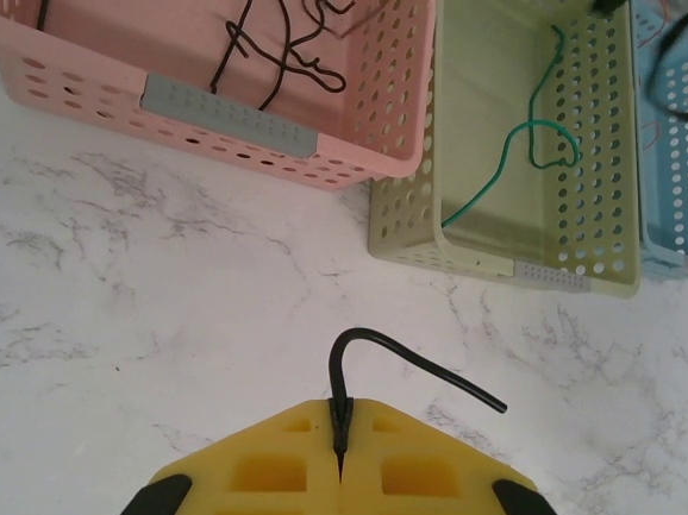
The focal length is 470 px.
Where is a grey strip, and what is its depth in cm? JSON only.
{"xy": [168, 98], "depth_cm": 19.2}
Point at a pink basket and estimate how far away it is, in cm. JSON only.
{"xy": [110, 46], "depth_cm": 25.7}
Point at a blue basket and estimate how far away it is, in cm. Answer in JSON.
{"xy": [679, 163], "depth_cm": 52.9}
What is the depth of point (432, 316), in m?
0.357
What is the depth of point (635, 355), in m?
0.490
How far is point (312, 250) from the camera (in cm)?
31.1
